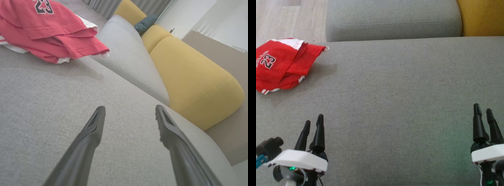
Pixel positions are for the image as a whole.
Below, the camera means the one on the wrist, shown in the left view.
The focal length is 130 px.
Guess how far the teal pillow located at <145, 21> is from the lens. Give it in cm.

About 229.6 cm

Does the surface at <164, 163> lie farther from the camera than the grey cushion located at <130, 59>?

No

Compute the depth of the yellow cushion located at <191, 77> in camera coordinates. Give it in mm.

About 811 mm

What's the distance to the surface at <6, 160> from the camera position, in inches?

About 5.4 in

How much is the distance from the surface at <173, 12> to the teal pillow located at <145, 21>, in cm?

About 79.5 cm

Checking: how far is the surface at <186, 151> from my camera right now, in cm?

About 6.2 cm

